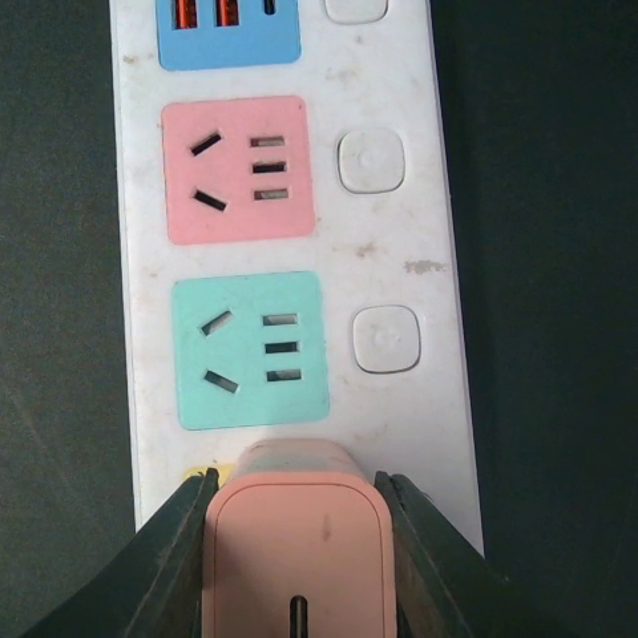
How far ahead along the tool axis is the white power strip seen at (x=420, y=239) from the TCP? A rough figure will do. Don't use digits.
five centimetres

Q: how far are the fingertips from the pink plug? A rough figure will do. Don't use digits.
two centimetres

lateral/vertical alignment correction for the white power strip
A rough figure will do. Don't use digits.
right: three centimetres / up: three centimetres

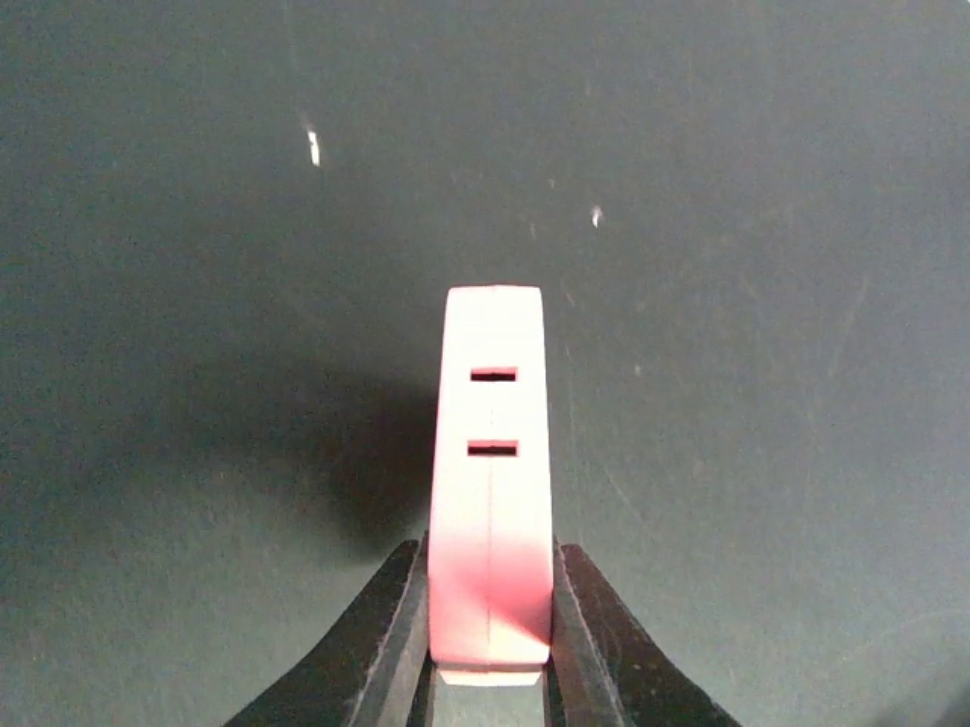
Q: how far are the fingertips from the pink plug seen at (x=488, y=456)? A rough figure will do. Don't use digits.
two centimetres

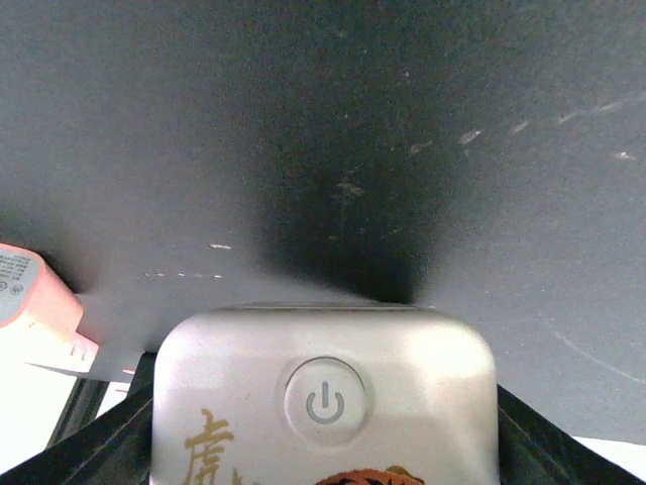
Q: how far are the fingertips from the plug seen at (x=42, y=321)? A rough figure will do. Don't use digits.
ten centimetres

